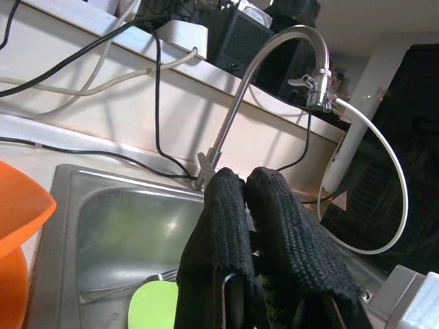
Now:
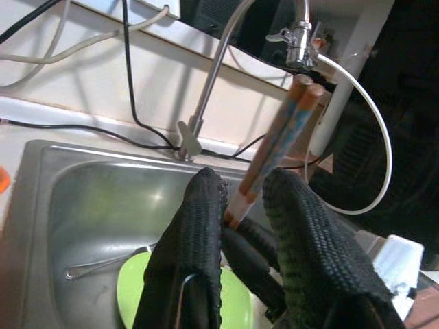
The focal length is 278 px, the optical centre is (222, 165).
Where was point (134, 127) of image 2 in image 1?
[154, 156]
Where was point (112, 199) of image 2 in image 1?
[130, 224]
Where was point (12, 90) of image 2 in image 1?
[48, 117]
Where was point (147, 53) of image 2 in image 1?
[174, 88]
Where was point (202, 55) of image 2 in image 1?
[223, 92]
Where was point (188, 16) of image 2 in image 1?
[211, 56]
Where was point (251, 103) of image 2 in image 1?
[267, 138]
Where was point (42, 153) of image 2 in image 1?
[70, 177]
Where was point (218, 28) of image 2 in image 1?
[239, 67]
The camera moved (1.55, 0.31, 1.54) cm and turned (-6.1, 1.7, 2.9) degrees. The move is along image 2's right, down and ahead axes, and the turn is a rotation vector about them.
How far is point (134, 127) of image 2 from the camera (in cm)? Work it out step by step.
Same point in image 1: (154, 156)
Lens distortion: small
Without the rotation = (154, 156) rotated by (6.1, -1.7, -2.9) degrees = (143, 130)
Disparity in x = 143 − 134 = 9 px, too small to triangulate
Depth by eye ≈ 53.6 cm
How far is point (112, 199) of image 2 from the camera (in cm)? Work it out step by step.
Same point in image 1: (130, 224)
Lens distortion: small
Without the rotation = (130, 224) rotated by (6.1, -1.7, -2.9) degrees = (125, 199)
Disparity in x = 125 − 112 = 13 px
Pixels from centre = 125 − 222 = -97 px
Depth = (focal length × move right − pixels from centre × move ahead) ÷ disparity = (278 × 1.55 − (-97) × 1.54) ÷ 13 = (430.9 − (-149.38)) ÷ 13 = 580.28 ÷ 13 = 44.6 cm
